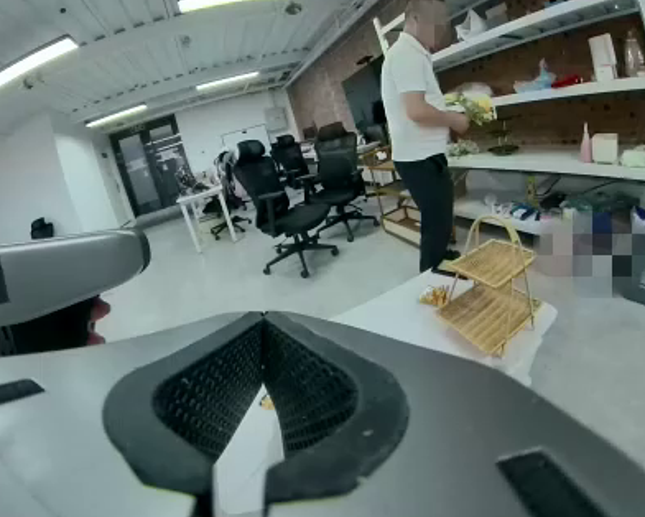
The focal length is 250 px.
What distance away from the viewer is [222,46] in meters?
2.736

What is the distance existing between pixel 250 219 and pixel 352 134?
216.2 cm

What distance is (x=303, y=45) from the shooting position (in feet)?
12.072

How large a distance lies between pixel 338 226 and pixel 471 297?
2.142 m

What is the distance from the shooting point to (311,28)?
305.4 cm

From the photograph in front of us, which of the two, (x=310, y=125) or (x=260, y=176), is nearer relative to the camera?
(x=260, y=176)

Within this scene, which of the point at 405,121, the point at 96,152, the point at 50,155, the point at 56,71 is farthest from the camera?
the point at 96,152

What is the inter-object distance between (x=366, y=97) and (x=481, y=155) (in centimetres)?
159.2

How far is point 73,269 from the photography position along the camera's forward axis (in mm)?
75

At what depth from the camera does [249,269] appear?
237.3cm

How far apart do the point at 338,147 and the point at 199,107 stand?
136.86 inches

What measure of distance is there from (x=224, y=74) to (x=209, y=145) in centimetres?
147.2

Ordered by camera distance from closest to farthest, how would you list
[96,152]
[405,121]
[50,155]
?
[405,121]
[50,155]
[96,152]

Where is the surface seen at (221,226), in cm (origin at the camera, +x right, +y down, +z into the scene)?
(-152.3, -44.7, 355.4)

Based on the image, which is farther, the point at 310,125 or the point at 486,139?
the point at 310,125

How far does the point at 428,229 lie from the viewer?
1313mm

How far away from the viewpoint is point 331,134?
8.307 ft

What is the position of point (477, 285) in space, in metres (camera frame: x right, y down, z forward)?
(0.518, 0.109, 0.825)

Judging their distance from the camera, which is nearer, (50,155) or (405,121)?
(405,121)

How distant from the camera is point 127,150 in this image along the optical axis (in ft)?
12.758

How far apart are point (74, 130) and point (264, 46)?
13.217ft

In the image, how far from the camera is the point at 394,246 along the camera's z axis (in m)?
2.191

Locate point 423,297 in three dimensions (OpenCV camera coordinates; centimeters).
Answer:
(35.2, 14.1, 89.6)
